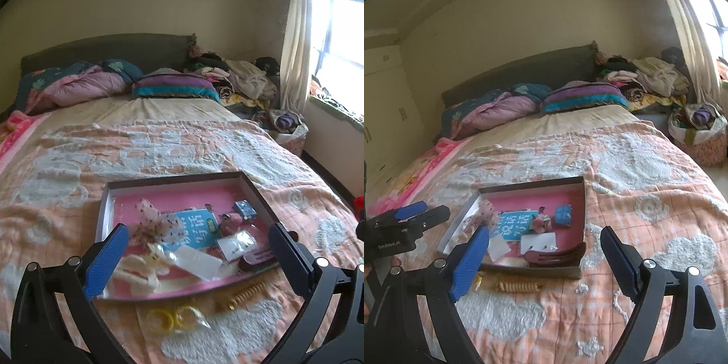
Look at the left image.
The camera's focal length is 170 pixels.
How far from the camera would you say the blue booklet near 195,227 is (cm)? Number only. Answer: 29.7
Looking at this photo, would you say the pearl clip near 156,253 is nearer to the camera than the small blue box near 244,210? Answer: Yes.
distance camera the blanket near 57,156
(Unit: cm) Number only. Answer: 43.9
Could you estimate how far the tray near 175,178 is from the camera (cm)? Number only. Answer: 35.8
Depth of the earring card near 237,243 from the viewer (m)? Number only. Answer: 0.258
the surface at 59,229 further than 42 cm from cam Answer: No.
